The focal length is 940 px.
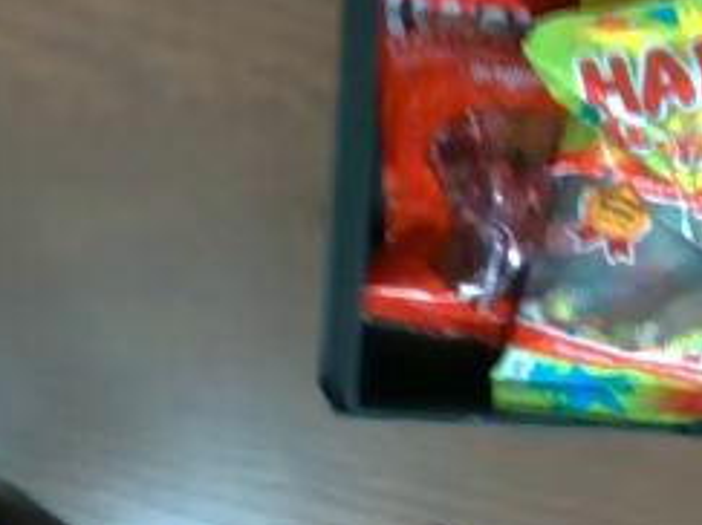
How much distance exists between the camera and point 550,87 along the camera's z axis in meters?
0.340

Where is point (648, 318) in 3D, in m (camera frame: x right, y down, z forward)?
(0.099, 0.019, 0.327)

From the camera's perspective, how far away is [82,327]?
38.3cm

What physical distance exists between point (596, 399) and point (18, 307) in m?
0.230

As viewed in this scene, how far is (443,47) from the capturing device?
0.357m

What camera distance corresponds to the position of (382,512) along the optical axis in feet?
1.303

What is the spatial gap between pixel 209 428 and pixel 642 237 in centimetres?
18.5

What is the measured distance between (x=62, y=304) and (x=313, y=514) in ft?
0.453

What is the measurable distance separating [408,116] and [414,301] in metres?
0.069

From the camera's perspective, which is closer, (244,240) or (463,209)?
(463,209)

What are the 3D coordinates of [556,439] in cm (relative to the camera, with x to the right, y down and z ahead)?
(8.5, 7.6, 40.6)

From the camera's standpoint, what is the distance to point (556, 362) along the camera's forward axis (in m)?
0.331

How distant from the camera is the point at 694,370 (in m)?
0.325

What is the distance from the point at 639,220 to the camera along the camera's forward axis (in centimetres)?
33.4

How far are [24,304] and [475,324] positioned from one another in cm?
18.4

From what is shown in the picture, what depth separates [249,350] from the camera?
0.391 m

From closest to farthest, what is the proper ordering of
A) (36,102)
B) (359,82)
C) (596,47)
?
(596,47), (359,82), (36,102)

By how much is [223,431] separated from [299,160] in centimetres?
11.8

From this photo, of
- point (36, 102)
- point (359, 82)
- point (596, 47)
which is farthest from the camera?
point (36, 102)

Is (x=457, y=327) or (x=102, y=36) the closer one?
(x=457, y=327)

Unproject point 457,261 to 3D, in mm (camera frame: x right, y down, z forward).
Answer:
(38, 0, 351)

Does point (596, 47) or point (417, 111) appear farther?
point (417, 111)

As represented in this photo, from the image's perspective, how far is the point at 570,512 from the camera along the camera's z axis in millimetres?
406
